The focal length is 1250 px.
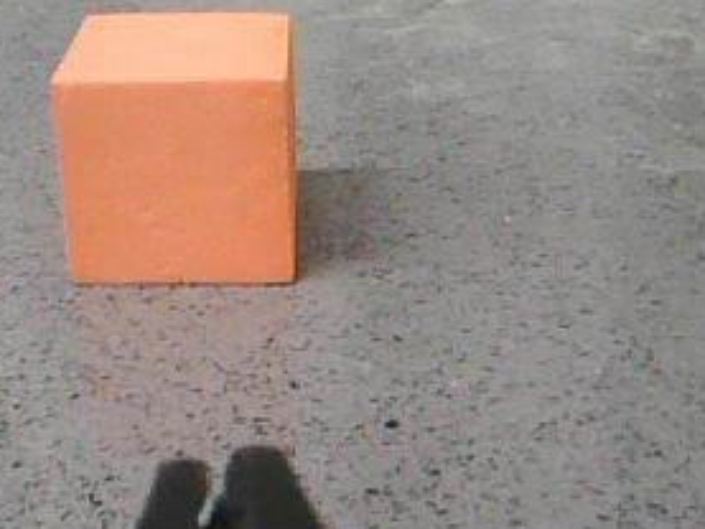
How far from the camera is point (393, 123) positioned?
0.447 meters

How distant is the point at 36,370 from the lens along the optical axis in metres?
0.301

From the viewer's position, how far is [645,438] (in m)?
0.284

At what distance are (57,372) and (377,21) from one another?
30.0 cm

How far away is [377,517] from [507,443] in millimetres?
38

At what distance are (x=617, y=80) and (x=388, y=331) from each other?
0.209 metres

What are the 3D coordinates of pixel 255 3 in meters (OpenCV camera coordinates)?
(-0.045, -0.123, 0.586)

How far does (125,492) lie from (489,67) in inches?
11.45

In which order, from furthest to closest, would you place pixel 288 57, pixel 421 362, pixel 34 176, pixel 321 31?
pixel 321 31, pixel 34 176, pixel 288 57, pixel 421 362

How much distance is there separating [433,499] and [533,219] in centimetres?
13.6

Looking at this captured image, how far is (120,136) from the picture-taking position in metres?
0.317

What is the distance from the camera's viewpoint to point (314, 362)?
0.307 meters

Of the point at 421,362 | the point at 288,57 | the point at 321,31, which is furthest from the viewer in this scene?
the point at 321,31

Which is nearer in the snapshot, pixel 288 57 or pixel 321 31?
pixel 288 57

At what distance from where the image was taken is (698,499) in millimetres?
267

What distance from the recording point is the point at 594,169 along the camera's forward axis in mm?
414

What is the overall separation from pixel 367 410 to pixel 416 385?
0.052 feet

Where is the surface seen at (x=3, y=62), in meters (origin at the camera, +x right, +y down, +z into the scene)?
(-0.144, -0.084, 0.506)

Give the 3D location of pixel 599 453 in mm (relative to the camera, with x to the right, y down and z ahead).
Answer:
(52, 40, 279)

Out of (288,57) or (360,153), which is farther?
(360,153)

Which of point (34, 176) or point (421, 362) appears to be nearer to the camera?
point (421, 362)

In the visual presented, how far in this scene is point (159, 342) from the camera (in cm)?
31.4

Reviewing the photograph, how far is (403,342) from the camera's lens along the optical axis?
316 mm
